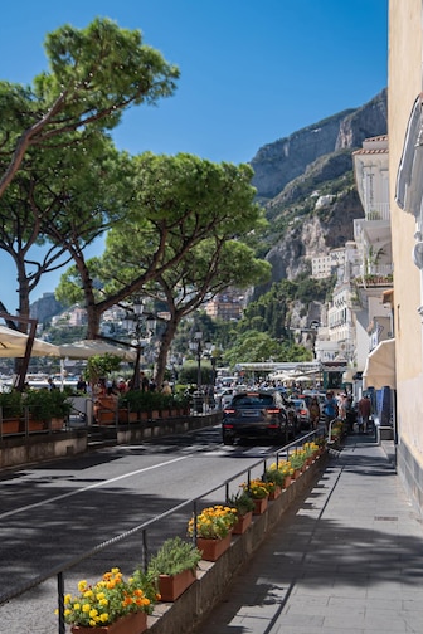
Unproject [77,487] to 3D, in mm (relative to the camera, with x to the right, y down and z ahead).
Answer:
(-2316, 2946, 12559)

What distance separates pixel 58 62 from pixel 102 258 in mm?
21608

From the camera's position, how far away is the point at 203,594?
18.5ft

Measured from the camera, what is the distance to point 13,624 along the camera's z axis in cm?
537

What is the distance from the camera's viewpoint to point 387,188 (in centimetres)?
3131

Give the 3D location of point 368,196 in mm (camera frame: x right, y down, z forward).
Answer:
(7244, -5557, 33687)

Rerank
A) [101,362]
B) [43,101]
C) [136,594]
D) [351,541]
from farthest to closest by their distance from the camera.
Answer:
[101,362]
[43,101]
[351,541]
[136,594]

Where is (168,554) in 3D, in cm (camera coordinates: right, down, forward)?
(-31, 169, 518)

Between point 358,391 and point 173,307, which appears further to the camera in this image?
point 358,391

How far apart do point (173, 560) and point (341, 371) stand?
55.2 m

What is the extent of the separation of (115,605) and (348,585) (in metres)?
3.47

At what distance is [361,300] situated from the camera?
4049 cm

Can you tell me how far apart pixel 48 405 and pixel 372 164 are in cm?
2219

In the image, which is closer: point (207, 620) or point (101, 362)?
point (207, 620)

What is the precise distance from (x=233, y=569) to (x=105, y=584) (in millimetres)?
3002

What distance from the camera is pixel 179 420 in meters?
29.5

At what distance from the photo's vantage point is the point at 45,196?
87.6 feet

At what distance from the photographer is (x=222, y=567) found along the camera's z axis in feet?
20.8

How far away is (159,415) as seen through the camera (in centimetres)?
2719

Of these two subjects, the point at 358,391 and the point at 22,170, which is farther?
the point at 358,391

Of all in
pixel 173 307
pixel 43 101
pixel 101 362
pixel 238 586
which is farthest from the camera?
pixel 173 307

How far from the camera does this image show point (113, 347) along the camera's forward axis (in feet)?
81.0

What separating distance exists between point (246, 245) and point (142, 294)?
20.2ft
